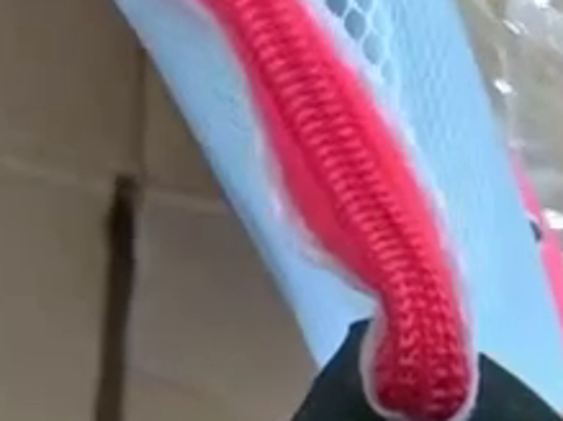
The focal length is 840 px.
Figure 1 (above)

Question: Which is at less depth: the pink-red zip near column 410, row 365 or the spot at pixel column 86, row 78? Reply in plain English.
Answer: the pink-red zip near column 410, row 365

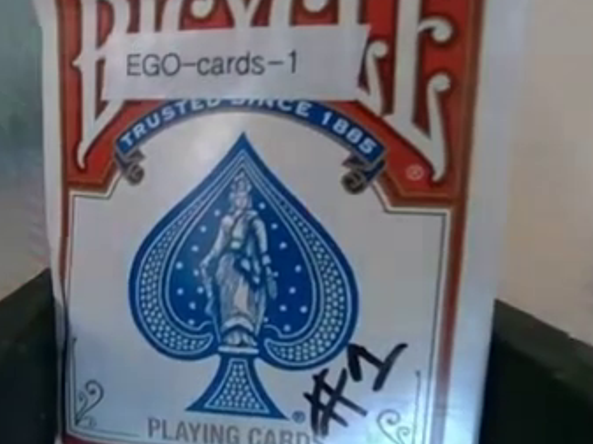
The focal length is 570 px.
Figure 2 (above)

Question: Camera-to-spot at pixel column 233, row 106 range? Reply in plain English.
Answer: Approximately 7.9 centimetres.

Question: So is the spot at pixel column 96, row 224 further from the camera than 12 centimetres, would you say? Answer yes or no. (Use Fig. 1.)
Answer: Yes.

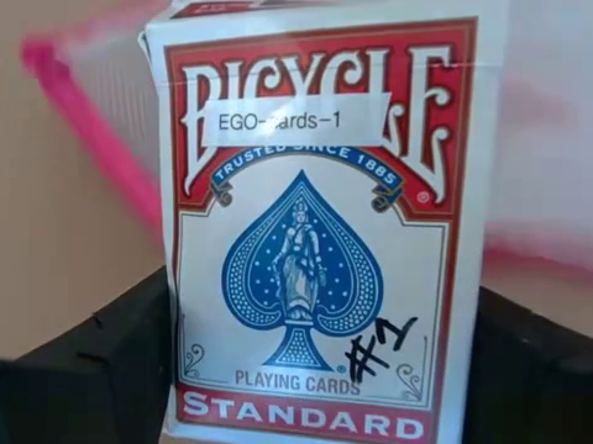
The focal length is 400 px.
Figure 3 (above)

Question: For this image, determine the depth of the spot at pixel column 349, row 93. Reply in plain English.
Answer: It's 7.9 centimetres away.

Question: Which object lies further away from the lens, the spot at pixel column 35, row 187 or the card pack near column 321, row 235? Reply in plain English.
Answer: The spot at pixel column 35, row 187 is the farther one.

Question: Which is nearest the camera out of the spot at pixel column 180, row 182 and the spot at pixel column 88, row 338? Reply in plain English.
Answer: The spot at pixel column 88, row 338 is nearer the lens.

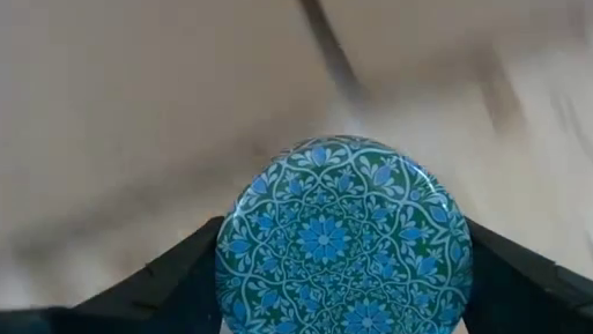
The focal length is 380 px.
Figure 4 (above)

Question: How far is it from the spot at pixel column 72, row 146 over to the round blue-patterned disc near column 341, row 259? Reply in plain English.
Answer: Roughly 16.1 centimetres.

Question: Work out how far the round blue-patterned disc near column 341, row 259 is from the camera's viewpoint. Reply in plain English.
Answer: Depth: 8.5 centimetres.

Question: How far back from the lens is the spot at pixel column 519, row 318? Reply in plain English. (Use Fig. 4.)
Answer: I'd estimate 7.4 centimetres.

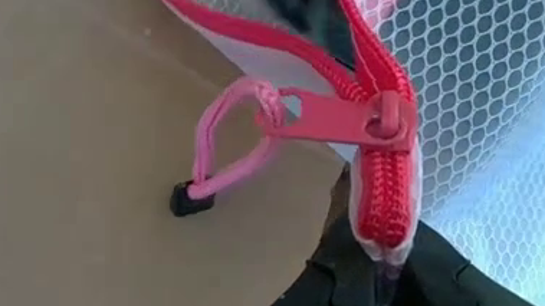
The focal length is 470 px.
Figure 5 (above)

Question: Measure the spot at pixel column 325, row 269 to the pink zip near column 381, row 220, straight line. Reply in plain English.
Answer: About 1.5 centimetres, straight-line.

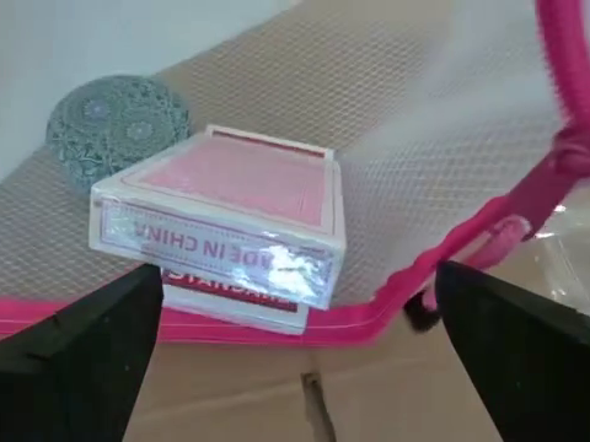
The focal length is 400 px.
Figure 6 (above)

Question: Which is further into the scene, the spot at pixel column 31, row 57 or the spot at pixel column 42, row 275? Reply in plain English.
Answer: The spot at pixel column 31, row 57, it's more distant.

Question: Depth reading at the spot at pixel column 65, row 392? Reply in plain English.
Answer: It's roughly 6.0 centimetres from the lens.

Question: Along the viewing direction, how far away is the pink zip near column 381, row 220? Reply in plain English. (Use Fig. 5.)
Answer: Looks like 8.2 centimetres.

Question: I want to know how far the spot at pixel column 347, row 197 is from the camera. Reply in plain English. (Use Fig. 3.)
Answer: 8.1 centimetres.

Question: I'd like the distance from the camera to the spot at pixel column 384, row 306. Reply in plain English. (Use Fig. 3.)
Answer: The spot at pixel column 384, row 306 sits about 8.2 centimetres away.

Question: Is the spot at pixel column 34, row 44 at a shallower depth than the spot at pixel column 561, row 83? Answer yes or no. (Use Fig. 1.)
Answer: Yes.

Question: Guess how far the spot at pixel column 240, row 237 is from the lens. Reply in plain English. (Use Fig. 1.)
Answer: That's 26.1 centimetres.

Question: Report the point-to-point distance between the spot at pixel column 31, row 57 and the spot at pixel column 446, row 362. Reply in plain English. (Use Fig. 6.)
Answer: I'd say 30.0 centimetres.

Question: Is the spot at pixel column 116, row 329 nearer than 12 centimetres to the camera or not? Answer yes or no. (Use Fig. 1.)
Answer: No.

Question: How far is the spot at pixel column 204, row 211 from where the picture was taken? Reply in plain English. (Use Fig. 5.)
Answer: Around 15.1 centimetres.

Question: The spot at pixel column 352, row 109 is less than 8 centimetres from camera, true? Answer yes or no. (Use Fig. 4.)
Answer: No.

